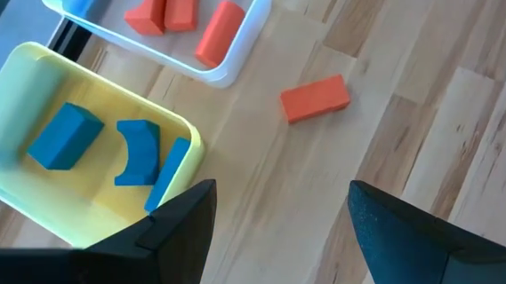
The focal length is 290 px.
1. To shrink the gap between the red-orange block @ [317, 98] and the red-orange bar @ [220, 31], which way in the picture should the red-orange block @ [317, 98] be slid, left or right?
left
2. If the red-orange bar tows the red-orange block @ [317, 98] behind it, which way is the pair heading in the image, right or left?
left
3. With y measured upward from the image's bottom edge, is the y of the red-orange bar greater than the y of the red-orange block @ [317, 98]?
yes
